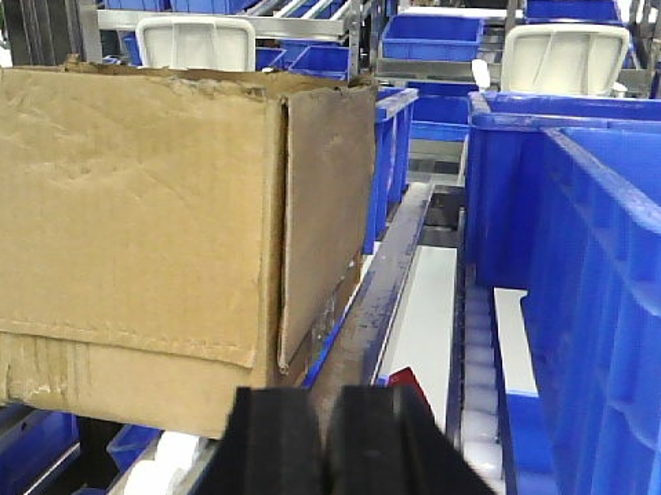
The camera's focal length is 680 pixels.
the spot at <175, 488> camera range	14.2 in
distance camera to the spot at <585, 228>	14.4 in
distance camera to the spot at <178, 207>	13.3 in
estimated depth of the spot at <133, 90>	12.8 in
Euclidean distance the spot at <585, 228> to the spot at <417, 421>	11.6 in
depth to the spot at <175, 104>	12.7 in
depth excess of the spot at <516, 250> over the spot at <417, 421>	22.9 in
real distance the spot at <133, 90> to the spot at <175, 104>	0.9 in
